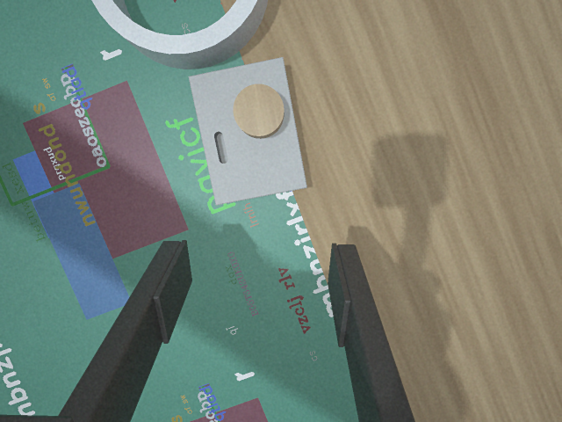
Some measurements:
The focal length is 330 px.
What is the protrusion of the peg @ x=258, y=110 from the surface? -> 0.011m
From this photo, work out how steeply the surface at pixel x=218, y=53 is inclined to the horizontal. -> 90°
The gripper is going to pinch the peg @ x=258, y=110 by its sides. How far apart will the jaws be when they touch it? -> 0.027m
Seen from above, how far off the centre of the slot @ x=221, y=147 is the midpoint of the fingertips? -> 0.061m
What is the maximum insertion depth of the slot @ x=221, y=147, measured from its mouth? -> 0.007m
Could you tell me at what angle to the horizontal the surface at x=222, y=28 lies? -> 0°
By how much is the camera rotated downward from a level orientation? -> 84°
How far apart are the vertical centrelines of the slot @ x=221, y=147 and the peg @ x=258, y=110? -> 0.029m
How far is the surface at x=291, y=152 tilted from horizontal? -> 0°
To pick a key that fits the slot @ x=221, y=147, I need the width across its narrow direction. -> 0.005m
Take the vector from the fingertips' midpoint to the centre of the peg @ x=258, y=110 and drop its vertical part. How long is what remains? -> 0.074m
